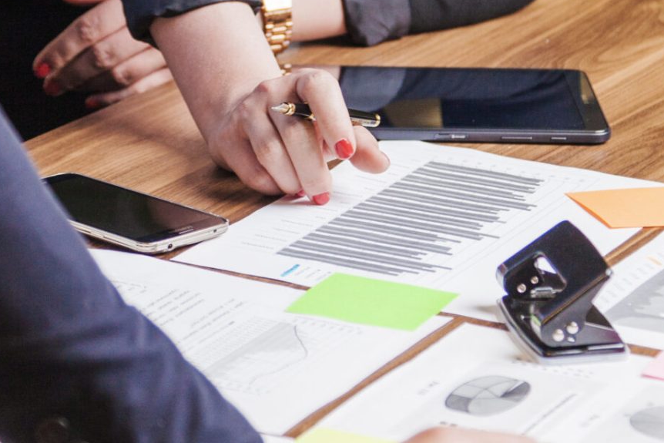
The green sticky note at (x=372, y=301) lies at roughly 101 cm from the camera.
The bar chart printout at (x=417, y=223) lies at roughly 110 cm from the camera.
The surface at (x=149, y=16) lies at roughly 124 cm from the camera.
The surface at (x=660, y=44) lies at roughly 141 cm from the camera.
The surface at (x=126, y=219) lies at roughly 110 cm from the camera.
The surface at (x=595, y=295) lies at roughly 97 cm from the camera.
